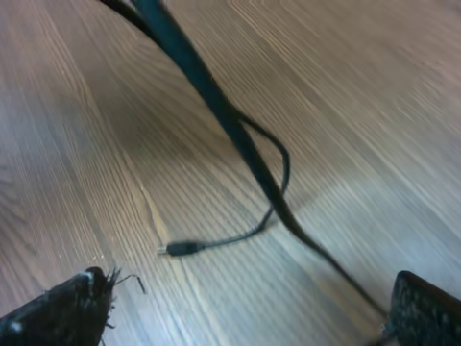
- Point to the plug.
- column 179, row 251
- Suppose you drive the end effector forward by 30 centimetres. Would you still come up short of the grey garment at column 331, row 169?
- no grey garment in view
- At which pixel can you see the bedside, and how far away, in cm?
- not in this picture
